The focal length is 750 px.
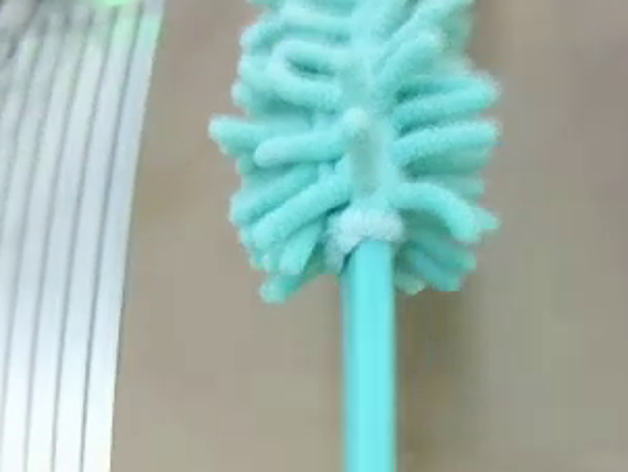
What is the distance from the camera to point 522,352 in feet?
1.404

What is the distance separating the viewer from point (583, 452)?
1.315 ft

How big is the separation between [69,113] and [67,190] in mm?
86

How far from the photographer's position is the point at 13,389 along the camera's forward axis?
2.138ft

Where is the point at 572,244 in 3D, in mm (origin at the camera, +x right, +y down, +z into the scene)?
(158, 3, 442)

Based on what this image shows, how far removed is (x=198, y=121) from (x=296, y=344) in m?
0.177

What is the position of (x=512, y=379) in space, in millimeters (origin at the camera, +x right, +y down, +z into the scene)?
(116, 84, 424)

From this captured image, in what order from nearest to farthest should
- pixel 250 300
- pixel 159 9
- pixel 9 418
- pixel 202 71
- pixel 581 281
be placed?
pixel 581 281
pixel 250 300
pixel 202 71
pixel 9 418
pixel 159 9

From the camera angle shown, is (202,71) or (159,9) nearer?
(202,71)

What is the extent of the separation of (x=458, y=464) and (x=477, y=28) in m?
0.295

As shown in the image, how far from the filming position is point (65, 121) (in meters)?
0.734

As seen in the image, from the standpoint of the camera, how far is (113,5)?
760 mm

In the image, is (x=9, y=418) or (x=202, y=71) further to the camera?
(x=9, y=418)

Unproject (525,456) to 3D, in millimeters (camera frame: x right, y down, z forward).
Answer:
(121, 127, 408)

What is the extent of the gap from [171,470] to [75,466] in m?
0.208

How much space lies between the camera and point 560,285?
0.436m

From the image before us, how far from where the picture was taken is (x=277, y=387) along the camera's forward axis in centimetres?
45.3

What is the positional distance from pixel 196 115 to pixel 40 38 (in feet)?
1.181

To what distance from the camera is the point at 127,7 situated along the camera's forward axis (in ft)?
2.495

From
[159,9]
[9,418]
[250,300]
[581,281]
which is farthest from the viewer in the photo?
[159,9]

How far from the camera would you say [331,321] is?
460 mm

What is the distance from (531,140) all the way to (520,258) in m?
0.081
